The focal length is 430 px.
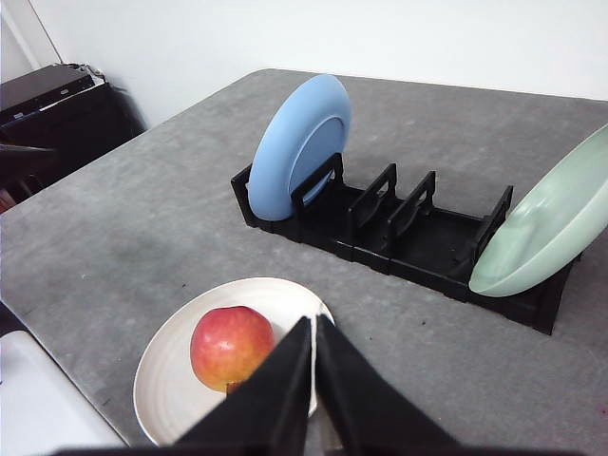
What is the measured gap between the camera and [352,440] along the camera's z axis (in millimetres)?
69

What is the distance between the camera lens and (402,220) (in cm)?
49.2

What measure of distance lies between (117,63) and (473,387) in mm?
1671

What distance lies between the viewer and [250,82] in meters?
1.08

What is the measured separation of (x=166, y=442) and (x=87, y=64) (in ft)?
5.93

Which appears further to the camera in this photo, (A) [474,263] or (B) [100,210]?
(B) [100,210]

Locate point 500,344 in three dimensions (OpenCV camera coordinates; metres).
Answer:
(0.175, 0.110, 0.402)

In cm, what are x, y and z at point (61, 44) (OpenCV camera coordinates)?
(-105.0, -76.5, 180.2)

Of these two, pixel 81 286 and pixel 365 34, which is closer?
pixel 81 286

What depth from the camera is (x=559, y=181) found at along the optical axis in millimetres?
457

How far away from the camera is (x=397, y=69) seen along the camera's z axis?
35.11 inches

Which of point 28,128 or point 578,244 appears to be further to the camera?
point 28,128

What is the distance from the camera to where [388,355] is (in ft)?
1.37

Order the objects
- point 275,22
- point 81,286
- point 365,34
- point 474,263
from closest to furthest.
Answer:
point 474,263 < point 81,286 < point 365,34 < point 275,22

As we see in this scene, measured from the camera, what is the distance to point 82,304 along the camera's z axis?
0.56 meters

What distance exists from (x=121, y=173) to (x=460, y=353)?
0.69m

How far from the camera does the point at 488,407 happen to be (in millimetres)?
361

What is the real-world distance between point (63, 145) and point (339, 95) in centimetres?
148.2

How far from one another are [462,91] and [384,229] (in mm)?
421

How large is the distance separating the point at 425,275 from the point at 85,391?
0.38 m

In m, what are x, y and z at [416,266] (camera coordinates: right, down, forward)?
(0.114, 0.043, 0.471)

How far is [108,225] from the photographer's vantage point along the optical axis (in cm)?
69.4

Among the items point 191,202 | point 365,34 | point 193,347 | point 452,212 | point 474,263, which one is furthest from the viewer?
point 365,34
